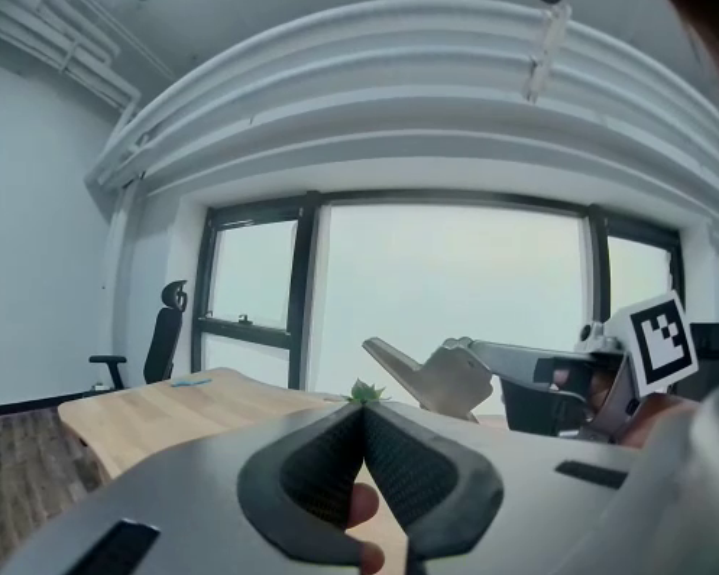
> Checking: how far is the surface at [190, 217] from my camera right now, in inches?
50.9
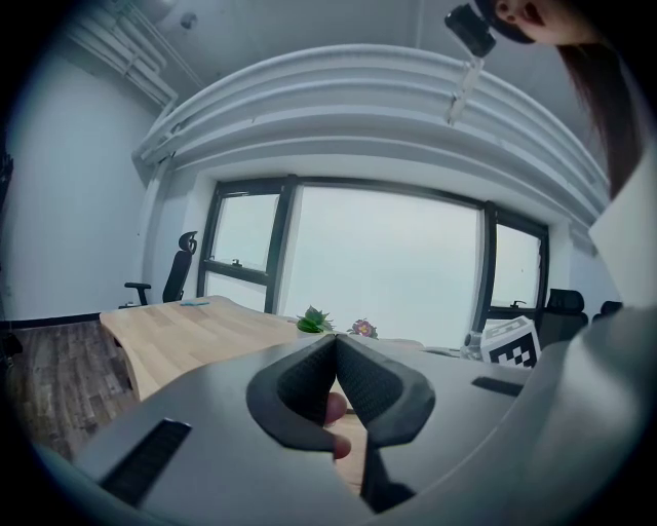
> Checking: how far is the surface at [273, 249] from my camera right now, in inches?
45.3
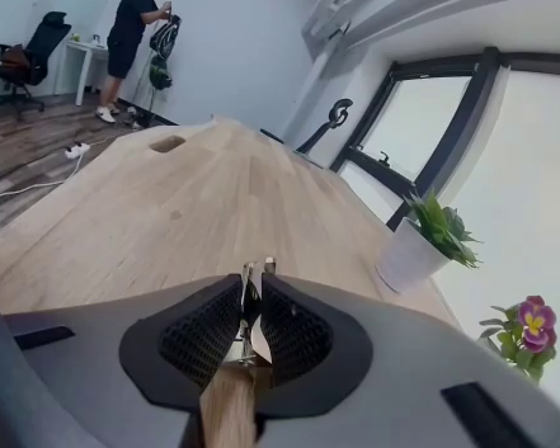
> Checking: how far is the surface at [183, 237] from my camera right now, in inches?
6.7
